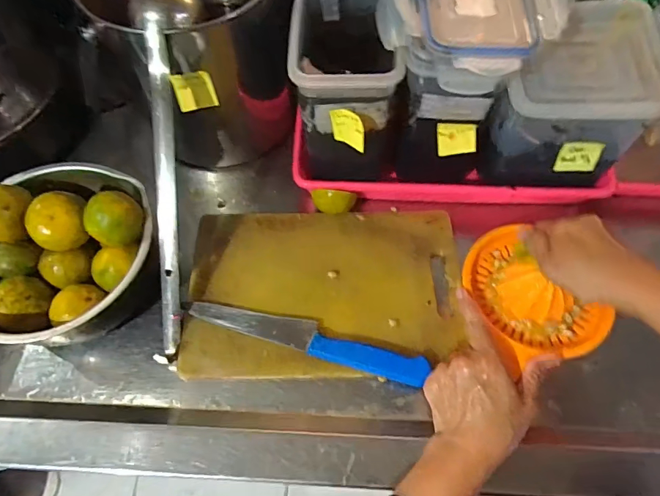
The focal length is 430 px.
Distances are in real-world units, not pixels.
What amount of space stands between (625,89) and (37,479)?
145.5cm

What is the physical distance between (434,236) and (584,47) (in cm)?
23.3

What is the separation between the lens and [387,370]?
41.1 cm

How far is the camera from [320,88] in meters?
0.396

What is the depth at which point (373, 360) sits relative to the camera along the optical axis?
41.7cm

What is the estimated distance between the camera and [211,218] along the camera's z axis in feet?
1.673

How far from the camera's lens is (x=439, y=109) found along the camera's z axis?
1.377ft

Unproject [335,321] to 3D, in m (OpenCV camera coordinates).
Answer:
(0.005, 0.076, 0.446)

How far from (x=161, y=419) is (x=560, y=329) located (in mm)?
388

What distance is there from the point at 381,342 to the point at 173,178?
26.0 centimetres

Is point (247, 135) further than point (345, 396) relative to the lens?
Yes

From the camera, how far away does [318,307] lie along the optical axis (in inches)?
17.90

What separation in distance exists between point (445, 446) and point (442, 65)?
0.315 m

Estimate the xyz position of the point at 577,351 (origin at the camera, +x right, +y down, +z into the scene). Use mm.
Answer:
(218, 91, 382)

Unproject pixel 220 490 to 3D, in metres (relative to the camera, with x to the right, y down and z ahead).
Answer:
(-0.285, 0.632, 1.130)

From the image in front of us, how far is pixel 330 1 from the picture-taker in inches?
17.44

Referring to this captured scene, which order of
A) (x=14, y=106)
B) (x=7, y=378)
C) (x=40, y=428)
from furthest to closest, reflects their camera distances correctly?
(x=14, y=106) > (x=7, y=378) > (x=40, y=428)

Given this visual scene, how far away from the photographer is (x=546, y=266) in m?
0.368

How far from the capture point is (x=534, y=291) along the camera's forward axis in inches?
15.53

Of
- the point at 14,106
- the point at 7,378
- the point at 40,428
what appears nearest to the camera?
the point at 40,428

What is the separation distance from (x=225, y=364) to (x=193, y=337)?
44 millimetres

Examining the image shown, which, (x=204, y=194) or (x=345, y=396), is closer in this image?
(x=345, y=396)

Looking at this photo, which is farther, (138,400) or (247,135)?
(247,135)
